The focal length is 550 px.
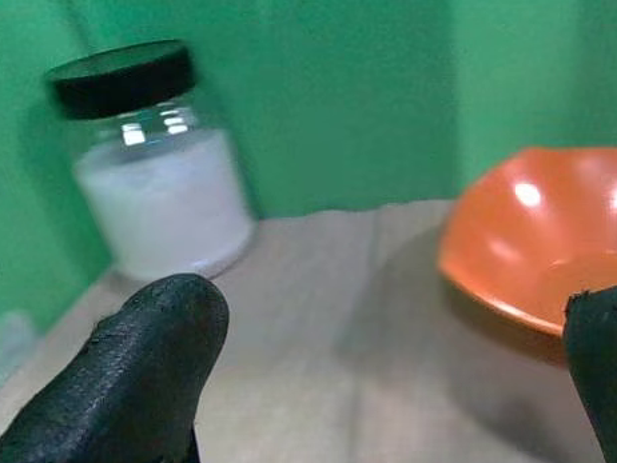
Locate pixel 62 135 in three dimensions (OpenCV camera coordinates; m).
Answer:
(-0.165, -0.064, 0.380)

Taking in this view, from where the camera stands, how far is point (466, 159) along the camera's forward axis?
1.270 feet

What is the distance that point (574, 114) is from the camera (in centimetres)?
35.6

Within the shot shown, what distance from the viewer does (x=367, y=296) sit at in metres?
0.33

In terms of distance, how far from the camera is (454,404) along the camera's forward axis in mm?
242

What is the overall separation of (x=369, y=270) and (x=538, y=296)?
0.355 feet

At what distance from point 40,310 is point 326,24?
260mm

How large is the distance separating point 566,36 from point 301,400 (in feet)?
0.90

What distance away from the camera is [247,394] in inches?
10.99

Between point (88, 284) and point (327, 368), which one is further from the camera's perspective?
point (88, 284)

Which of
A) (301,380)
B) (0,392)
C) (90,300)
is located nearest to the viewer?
(301,380)

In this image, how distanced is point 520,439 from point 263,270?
20.9 cm

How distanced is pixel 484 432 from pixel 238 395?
0.407ft

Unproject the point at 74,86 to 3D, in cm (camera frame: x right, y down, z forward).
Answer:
(-12.9, -8.0, 31.4)

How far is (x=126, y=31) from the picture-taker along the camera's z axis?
393mm

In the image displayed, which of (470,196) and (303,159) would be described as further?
(303,159)

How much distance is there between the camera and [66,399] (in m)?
0.06

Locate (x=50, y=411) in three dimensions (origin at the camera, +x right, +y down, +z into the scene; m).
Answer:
(-0.029, 0.020, 0.062)

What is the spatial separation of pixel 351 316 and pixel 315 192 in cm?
13.8

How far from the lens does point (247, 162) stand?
0.42 m

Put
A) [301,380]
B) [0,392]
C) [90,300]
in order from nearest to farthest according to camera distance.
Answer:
[301,380], [0,392], [90,300]

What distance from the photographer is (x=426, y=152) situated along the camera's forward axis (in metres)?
0.39

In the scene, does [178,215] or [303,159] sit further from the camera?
[303,159]
